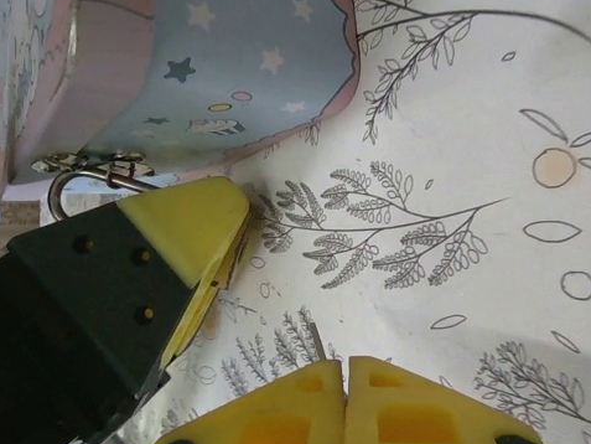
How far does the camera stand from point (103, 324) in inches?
5.74

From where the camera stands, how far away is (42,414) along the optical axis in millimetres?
143

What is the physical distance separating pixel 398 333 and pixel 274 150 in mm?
80

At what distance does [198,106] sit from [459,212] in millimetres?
71

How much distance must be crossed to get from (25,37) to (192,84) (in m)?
0.07

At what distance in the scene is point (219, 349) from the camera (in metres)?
0.22

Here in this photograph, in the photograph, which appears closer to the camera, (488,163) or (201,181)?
(488,163)

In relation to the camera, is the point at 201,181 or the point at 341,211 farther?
the point at 201,181

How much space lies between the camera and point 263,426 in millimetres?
74

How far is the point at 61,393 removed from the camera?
0.477 ft

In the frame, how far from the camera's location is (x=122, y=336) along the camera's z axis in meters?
0.14

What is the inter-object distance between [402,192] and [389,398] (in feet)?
0.20

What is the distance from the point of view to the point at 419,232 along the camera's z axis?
0.391 feet

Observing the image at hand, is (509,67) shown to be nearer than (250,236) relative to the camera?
Yes

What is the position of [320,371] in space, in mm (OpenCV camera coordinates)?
(4, 26, 84)

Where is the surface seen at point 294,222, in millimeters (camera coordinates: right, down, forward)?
(0, 0, 166)

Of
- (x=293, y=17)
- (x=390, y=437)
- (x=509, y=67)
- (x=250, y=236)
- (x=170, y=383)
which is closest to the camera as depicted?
(x=390, y=437)

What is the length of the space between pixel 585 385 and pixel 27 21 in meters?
0.17

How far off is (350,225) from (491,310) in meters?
0.05

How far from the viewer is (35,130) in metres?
0.13

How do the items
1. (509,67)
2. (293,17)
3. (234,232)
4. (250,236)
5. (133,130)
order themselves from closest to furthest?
(509,67)
(293,17)
(133,130)
(234,232)
(250,236)

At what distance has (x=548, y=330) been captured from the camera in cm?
9.2

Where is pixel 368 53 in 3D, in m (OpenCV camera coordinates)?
(0.021, -0.047, 0.132)
